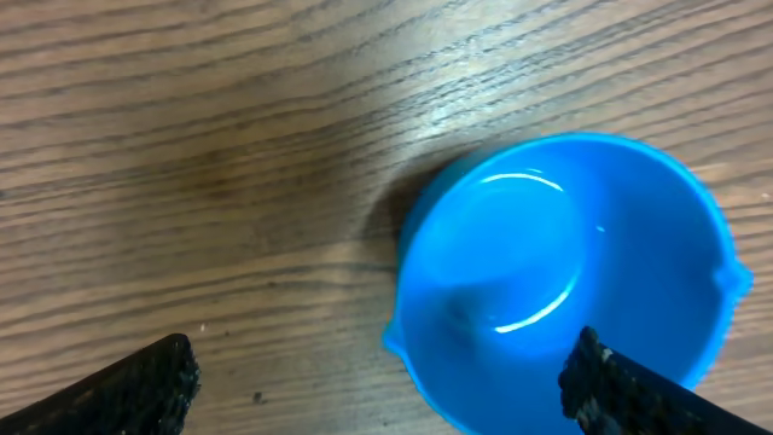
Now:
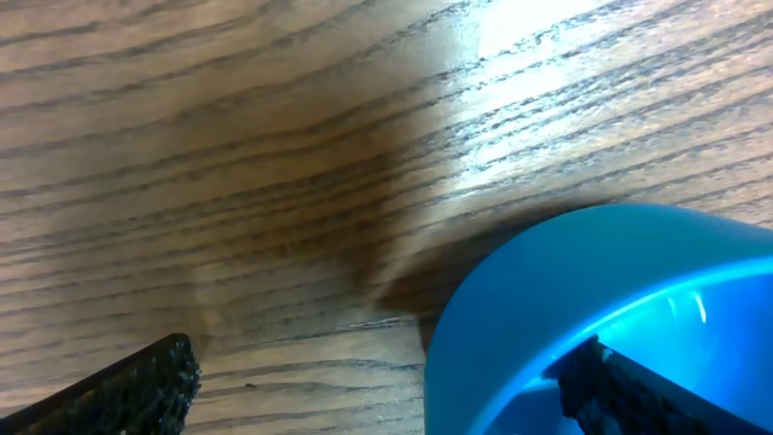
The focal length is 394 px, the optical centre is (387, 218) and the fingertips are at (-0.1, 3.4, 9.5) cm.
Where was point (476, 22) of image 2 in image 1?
[429, 28]
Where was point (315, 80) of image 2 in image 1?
[326, 63]
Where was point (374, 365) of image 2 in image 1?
[362, 267]
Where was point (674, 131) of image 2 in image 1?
[557, 100]
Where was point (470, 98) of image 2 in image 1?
[425, 77]
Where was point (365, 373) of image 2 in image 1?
[356, 273]
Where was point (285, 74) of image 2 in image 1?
[306, 59]
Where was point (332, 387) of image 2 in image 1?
[332, 284]
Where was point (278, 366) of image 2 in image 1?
[292, 268]
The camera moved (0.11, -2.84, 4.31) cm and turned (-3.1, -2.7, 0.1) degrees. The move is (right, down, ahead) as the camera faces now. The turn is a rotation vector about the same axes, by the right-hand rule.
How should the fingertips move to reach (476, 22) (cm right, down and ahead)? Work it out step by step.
Same point in image 1: (429, 28)
Lens distortion: small
With the camera's turn undone = (429, 28) rotated by (3.1, 2.7, -0.1) degrees = (449, 0)
Shift in x = 449 − 476 = -27 px
Pixels from centre = 449 − 387 = 62 px
Depth = (focal length × move right − pixels from centre × move ahead) ÷ shift = (394 × 0.11 − 62 × 4.31) ÷ (-27) = (43.34 − 267.22) ÷ (-27) = -223.88 ÷ (-27) = 8.3 cm
Right of the camera = (x − centre x) × depth ÷ focal length = (476 − 387) × 8.3 ÷ 394 = 1.9 cm
Down from the camera = (y − centre y) × depth ÷ focal length = (22 − 218) × 8.3 ÷ 394 = -4.1 cm
From the fingertips = (right, down, depth) − fingertips = (1.9, -4.1, 8.3) − (-0.1, 3.4, 9.5) = (2.0, -7.5, -1.2) cm
Between the fingers? no
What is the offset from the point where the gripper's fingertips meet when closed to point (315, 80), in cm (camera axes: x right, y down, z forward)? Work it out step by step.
Same point in image 1: (326, 63)
Lens distortion: small
With the camera's turn undone = (326, 63) rotated by (3.1, 2.7, -0.1) degrees = (343, 39)
Shift in y = 39 − 80 = -41 px
Pixels from centre = 39 − 218 = -179 px
Depth = (focal length × move down − pixels from centre × move ahead) ÷ shift = (394 × (-2.84) − (-179) × 4.31) ÷ (-41) = (-1118.96 − (-771.49)) ÷ (-41) = -347.47 ÷ (-41) = 8.5 cm
Right of the camera = (x − centre x) × depth ÷ focal length = (315 − 387) × 8.5 ÷ 394 = -1.6 cm
Down from the camera = (y − centre y) × depth ÷ focal length = (80 − 218) × 8.5 ÷ 394 = -3.0 cm
From the fingertips = (right, down, depth) − fingertips = (-1.6, -3.0, 8.5) − (-0.1, 3.4, 9.5) = (-1.5, -6.4, -1.0) cm
Between the fingers? no
